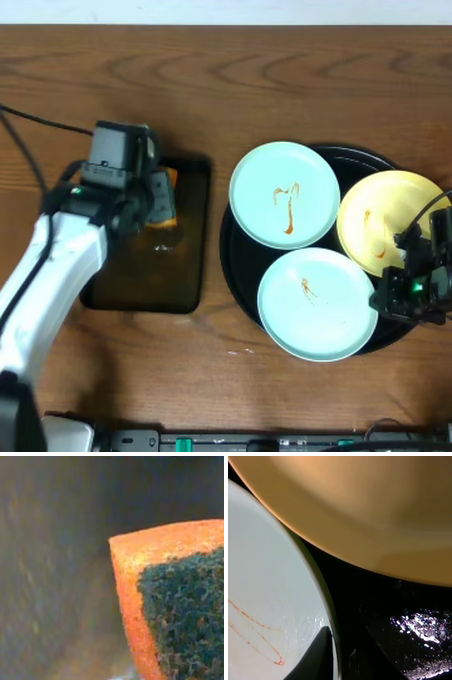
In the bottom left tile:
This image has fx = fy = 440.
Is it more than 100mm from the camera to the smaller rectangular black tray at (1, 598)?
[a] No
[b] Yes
b
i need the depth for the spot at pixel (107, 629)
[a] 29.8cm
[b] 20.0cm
b
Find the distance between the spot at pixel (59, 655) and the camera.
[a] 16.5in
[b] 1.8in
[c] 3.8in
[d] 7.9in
d
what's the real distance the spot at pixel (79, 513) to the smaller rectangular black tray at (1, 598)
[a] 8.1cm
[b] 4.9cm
b
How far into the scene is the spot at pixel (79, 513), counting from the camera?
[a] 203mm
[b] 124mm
a
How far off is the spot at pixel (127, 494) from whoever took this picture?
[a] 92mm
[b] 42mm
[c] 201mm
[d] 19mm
c
